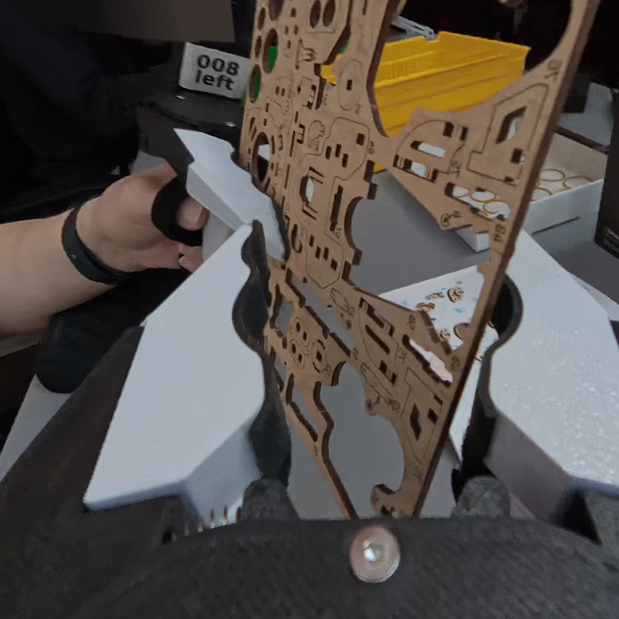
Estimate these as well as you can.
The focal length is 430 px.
For this image, determine the depth of the surface at (92, 156). Give it in inches. 41.8 inches
Which is at less depth: the surface at (13, 344) or the surface at (126, 294)? the surface at (126, 294)
Which is closer to the camera if you compare the surface at (52, 125) and the surface at (509, 113)? the surface at (509, 113)
What distance is the surface at (286, 144) from the camera at (inches)? 6.8 inches
